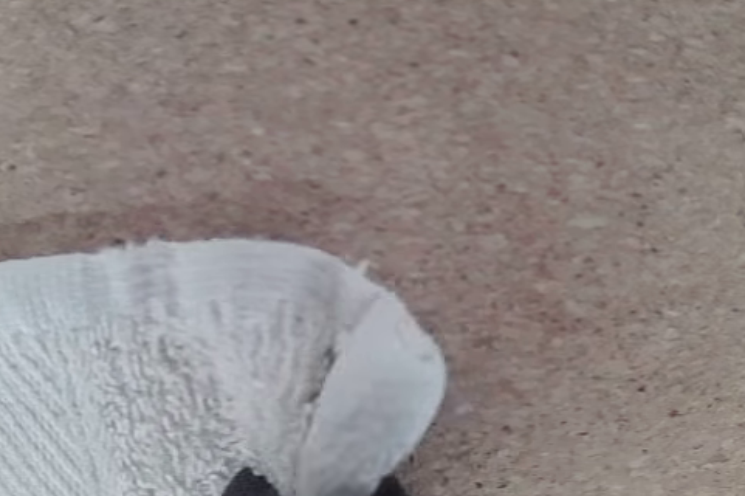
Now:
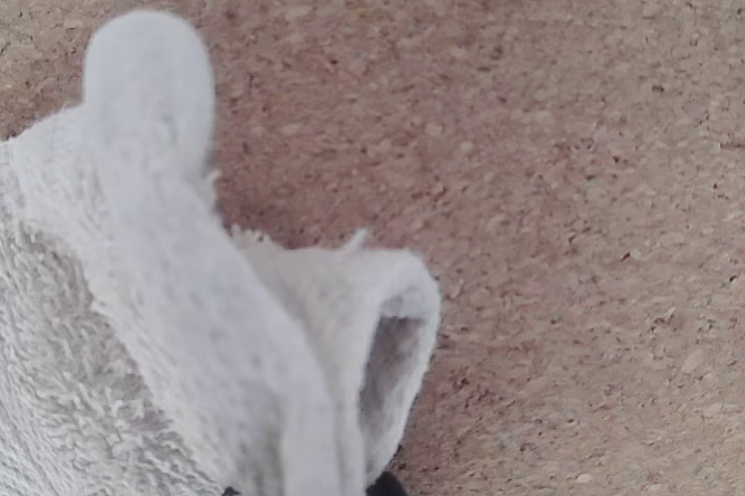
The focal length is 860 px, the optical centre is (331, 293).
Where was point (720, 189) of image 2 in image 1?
out of view
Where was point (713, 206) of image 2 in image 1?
out of view
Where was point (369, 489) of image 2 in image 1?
on the gripper
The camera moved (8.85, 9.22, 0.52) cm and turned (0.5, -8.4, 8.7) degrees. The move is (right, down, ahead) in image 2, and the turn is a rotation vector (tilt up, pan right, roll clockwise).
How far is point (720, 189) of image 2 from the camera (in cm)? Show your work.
Match in image 1: out of view, so can't triangulate
Depth by eye ≈ 9.2 cm
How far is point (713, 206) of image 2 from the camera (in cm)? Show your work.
Match in image 1: out of view, so can't triangulate
Depth by eye ≈ 9.2 cm
